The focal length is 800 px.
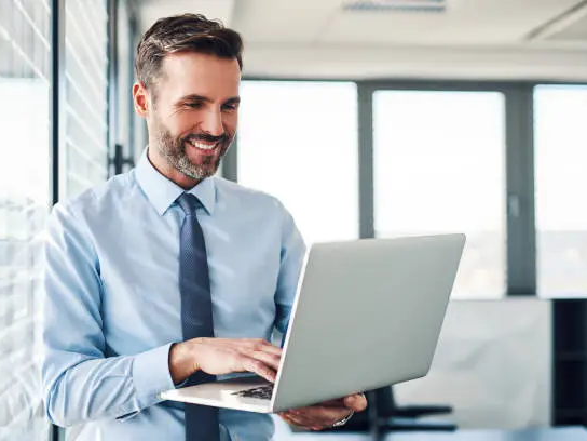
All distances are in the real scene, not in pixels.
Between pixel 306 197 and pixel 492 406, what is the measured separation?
1583 mm

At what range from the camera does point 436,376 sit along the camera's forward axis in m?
4.46

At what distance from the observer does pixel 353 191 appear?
4.70 meters

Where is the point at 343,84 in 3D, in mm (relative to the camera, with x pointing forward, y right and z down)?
(4669, 293, -791)

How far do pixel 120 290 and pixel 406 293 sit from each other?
381 mm

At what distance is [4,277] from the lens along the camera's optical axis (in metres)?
1.04

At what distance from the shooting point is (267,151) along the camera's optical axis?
15.1 feet

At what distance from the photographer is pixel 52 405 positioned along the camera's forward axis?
1.01 metres

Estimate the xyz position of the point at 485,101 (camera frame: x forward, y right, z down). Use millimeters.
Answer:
(4774, 1143, -712)

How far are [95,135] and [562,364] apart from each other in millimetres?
3565

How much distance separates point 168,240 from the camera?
1.15m

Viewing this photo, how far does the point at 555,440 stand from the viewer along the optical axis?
8.25 ft

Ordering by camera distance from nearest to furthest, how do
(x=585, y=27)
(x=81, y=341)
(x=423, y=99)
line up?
(x=81, y=341) → (x=585, y=27) → (x=423, y=99)

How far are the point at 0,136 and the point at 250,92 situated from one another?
12.0 ft

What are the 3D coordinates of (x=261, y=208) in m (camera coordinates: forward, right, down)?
(1.26, -0.05, -0.02)

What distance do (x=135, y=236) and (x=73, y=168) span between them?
67 cm

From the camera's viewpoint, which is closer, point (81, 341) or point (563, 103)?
point (81, 341)

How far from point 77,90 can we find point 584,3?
271cm

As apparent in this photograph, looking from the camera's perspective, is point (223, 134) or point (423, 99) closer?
point (223, 134)

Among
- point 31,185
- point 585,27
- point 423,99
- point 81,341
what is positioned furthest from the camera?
point 423,99

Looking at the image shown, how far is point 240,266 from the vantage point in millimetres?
1174

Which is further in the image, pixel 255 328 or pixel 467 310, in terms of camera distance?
pixel 467 310

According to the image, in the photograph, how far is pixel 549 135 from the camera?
4.81 meters
